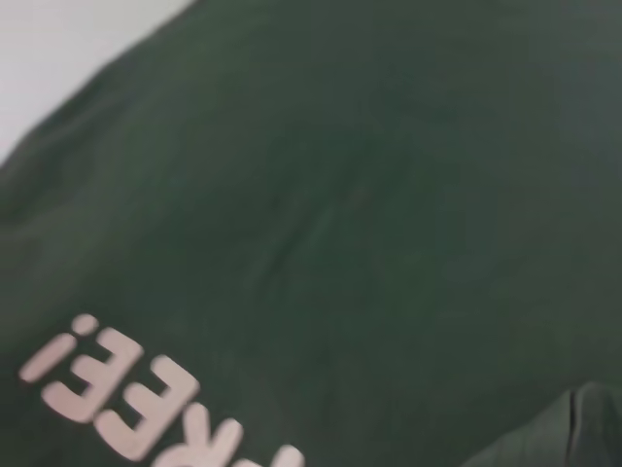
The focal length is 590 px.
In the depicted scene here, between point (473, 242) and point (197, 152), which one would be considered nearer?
point (473, 242)

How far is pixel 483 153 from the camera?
0.419 metres

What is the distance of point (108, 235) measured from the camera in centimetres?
41.3

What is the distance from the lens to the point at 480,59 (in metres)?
0.485

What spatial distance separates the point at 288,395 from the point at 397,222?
0.447ft

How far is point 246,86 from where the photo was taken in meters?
0.503

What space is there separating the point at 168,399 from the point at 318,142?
0.217 metres

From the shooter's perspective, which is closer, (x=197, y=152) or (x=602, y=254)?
(x=602, y=254)

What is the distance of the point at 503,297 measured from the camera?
34.3 centimetres

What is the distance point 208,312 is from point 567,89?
0.313m

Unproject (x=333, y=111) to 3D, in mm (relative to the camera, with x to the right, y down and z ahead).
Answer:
(14, -99, 468)

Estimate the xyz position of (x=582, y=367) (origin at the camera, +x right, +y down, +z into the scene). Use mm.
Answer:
(139, 69, 311)

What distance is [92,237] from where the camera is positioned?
414mm

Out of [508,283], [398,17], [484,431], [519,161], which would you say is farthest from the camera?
[398,17]

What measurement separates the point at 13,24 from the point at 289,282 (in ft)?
1.521

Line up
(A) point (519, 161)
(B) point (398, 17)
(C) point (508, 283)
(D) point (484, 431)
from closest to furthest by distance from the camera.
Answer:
1. (D) point (484, 431)
2. (C) point (508, 283)
3. (A) point (519, 161)
4. (B) point (398, 17)

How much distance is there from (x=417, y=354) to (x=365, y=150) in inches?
6.70

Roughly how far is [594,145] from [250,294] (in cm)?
25.6

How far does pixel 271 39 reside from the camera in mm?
542

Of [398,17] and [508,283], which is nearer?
[508,283]

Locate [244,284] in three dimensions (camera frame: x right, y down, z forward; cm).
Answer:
(-4.6, 3.1, 37.2)

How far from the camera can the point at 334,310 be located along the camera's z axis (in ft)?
1.152

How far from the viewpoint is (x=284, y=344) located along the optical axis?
0.341m
